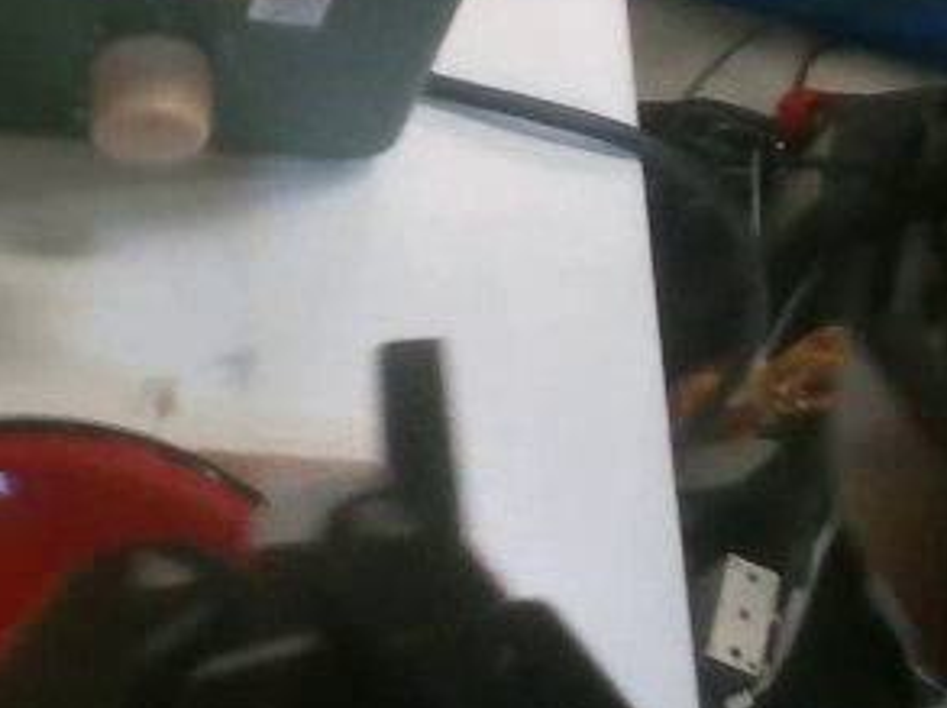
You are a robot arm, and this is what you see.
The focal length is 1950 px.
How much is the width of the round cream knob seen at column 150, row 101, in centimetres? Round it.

roughly 3 cm

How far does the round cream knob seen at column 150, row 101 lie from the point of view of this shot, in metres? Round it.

The depth is 0.43 m.

